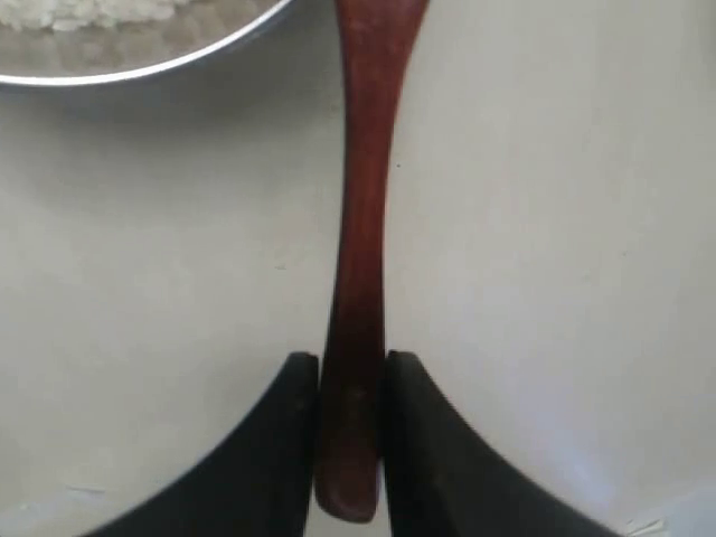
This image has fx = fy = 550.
Is the camera more than 6 cm away from the reddish-brown wooden spoon at (360, 256)? (yes/no)
yes
Is the camera more than 9 cm away from the spot at (199, 92)? (yes/no)
yes
Is the camera more than 49 cm away from the spot at (90, 228)? (yes/no)
no
Is the camera more than 60 cm away from the spot at (411, 232)? (yes/no)
no
Is the camera more than 33 cm away from the spot at (176, 361)? (yes/no)
no
Is the camera more than 40 cm away from the spot at (498, 165)? (yes/no)
no
Is the spot at (140, 38) farther from the camera than the spot at (181, 382), or is it the other way around?
the spot at (181, 382)
So how far is the reddish-brown wooden spoon at (360, 256) from the spot at (181, 382)?
approx. 18.2 cm
